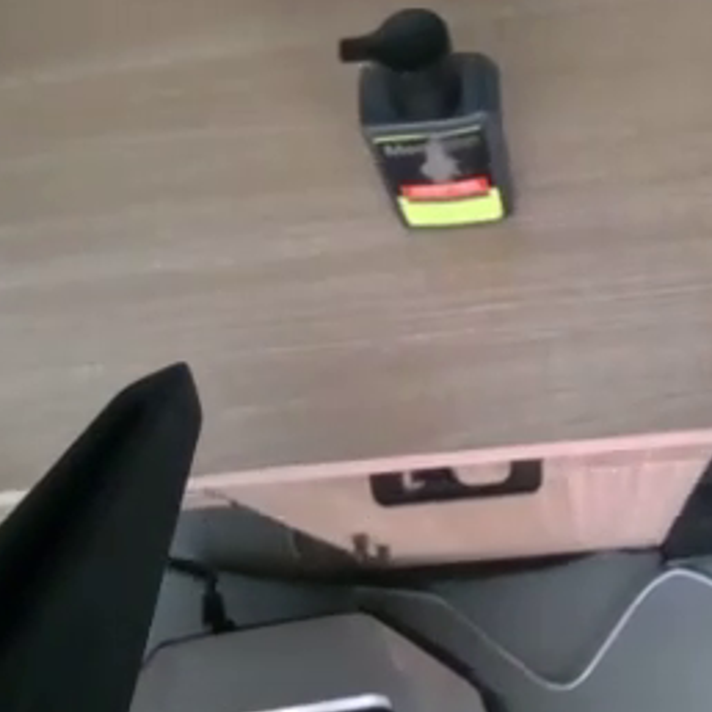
1. Set the gripper width for the bottle @ x=429, y=89: how wide is it in mm? Tell me briefly.
Around 62 millimetres across.
2. Find the distance between the bottle @ x=429, y=89 and the camera. In mm, please. Tell me briefly.
About 381 millimetres.
